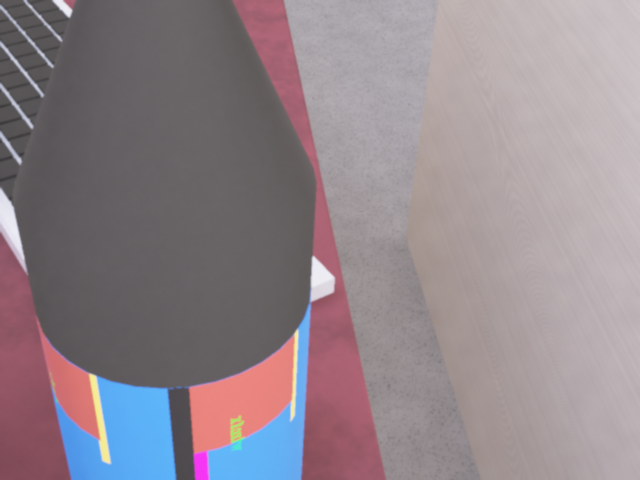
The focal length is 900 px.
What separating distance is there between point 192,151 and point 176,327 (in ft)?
0.141

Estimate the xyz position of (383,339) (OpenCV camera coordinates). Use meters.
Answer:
(0.103, 0.161, 1.459)

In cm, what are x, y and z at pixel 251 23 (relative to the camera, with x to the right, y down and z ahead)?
(-5.4, -17.0, 70.7)

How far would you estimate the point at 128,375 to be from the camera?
22.1 centimetres

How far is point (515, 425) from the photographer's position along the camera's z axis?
1.103m

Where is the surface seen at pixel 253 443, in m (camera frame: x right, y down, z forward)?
(-0.018, 0.056, 0.250)

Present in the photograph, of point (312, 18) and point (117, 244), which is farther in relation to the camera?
point (312, 18)

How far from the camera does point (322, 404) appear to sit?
414 millimetres

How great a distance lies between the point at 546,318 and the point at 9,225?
66.0cm

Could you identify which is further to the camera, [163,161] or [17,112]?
[17,112]

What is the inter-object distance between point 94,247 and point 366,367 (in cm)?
123.4

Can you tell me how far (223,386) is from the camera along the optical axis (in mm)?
228

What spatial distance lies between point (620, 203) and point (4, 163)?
529 millimetres

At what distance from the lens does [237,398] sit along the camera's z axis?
9.18 inches

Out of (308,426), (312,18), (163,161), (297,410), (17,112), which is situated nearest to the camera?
(163,161)

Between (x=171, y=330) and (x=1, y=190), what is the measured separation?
1.085ft

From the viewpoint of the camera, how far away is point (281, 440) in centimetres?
26.2

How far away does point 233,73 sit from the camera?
196 millimetres

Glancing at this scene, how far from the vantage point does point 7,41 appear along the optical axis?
0.631 meters

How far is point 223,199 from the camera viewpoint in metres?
0.199

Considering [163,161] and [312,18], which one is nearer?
[163,161]

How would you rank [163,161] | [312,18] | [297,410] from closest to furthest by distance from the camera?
[163,161] < [297,410] < [312,18]

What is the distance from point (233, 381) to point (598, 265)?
68.3 centimetres
